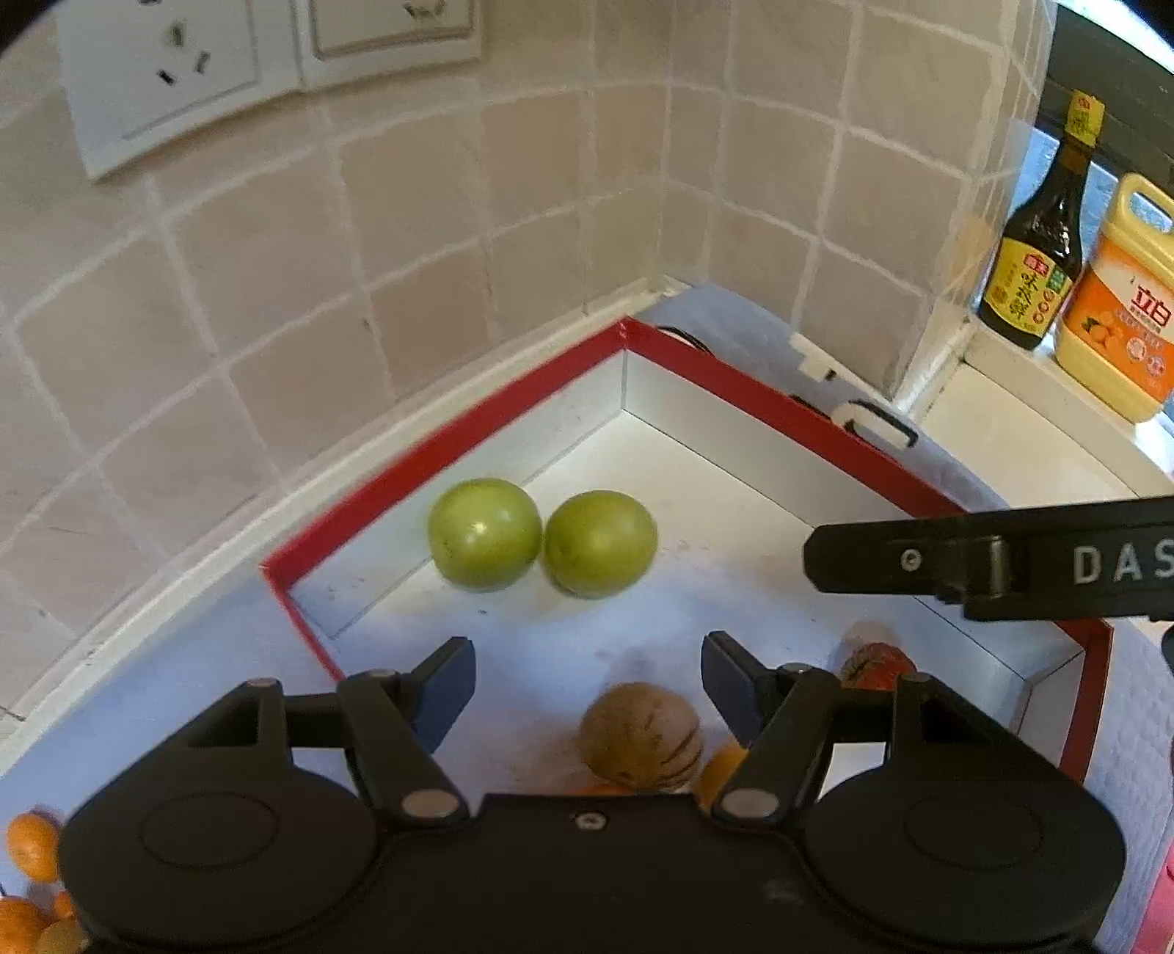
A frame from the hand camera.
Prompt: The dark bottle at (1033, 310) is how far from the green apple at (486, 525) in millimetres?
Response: approx 510 millimeters

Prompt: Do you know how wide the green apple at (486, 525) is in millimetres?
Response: It's about 49 millimeters across.

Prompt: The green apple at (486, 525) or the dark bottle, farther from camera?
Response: I'd go with the dark bottle.

